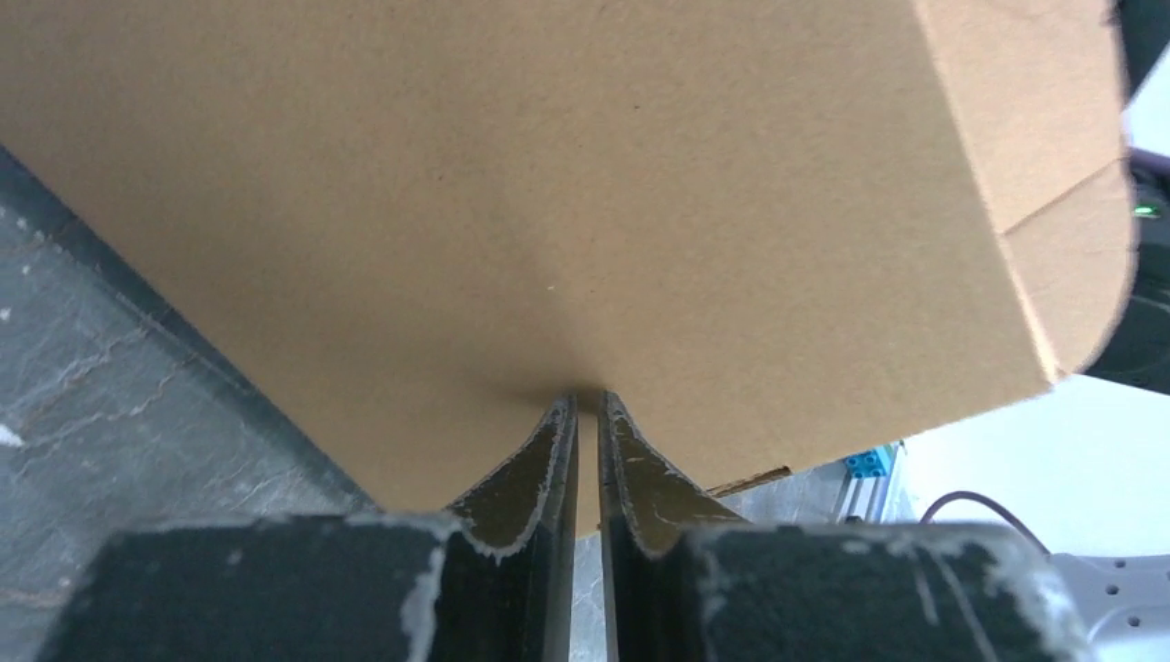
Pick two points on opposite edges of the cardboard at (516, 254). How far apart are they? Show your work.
True size ~ 25.6 cm
Edge pixels: (122, 254), (1129, 254)
Apparent size = 1129 - 122 = 1007 px
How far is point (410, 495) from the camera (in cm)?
18.6
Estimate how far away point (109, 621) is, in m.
0.031
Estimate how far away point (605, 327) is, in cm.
14.3
